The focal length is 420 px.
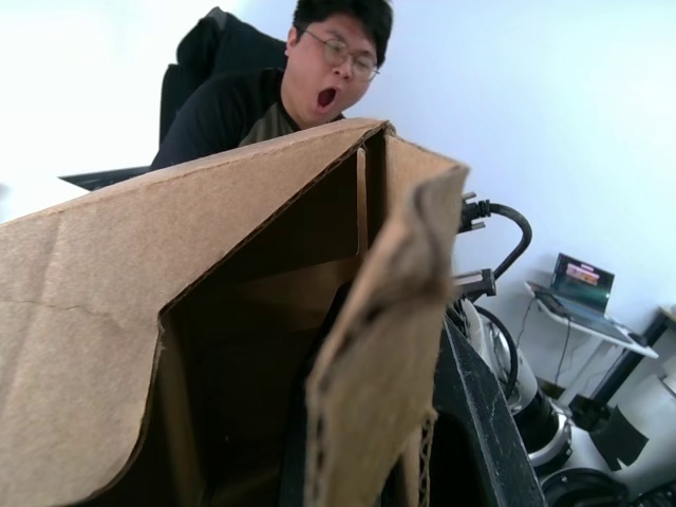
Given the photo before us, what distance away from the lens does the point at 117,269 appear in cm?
6.0

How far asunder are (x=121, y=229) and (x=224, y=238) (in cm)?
1.6

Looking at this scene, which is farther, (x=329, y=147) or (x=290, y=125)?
(x=290, y=125)

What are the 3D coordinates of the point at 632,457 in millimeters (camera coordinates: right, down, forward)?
(227, 160, 316)

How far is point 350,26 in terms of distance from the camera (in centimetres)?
80.2

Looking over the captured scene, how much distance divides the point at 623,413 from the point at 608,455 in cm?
3.6

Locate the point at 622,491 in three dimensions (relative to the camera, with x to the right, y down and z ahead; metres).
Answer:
(0.220, 0.186, 0.316)

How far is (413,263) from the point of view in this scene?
0.231ft

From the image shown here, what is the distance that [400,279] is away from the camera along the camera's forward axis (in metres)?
0.070

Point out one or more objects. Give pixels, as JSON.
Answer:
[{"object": "box", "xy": [94, 316]}]

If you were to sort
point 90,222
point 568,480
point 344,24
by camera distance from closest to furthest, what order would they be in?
point 90,222
point 568,480
point 344,24

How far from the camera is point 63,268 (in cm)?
6.0

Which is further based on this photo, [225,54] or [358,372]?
[225,54]

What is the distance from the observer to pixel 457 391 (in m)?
0.075

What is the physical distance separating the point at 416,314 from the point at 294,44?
2.901 feet

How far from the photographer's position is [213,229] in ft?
0.198

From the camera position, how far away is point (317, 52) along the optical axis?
82.2cm

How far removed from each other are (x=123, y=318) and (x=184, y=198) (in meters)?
0.019
